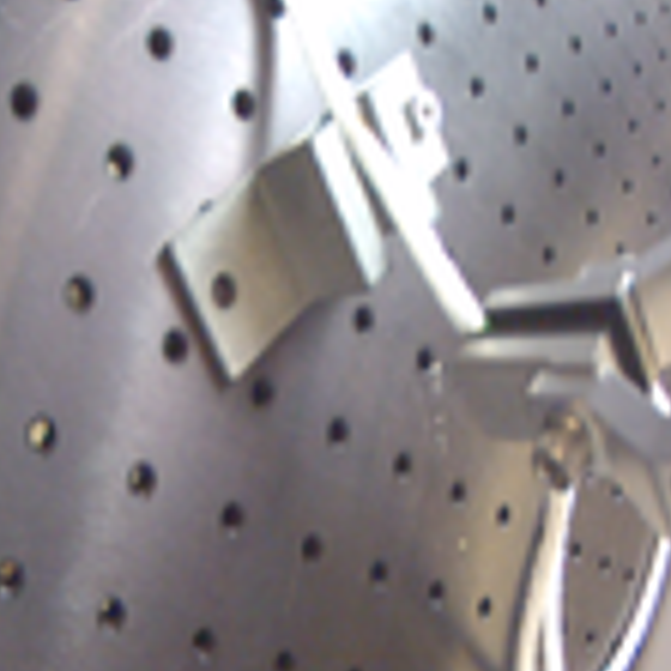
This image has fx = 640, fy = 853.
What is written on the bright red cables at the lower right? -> The cables are whitish, not red, and no writing is visible on them.
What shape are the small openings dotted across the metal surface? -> They are round.
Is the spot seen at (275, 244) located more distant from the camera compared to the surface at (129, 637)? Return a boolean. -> true
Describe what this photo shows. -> The photo is a slightly blurry close-up of a curved, shiny metal surface covered with small holes, like the inside of a perforated drum. A bent piece of metal and a long pale strip are near the middle, and part of a metal device with light-coloured cables or tubes is at the right.
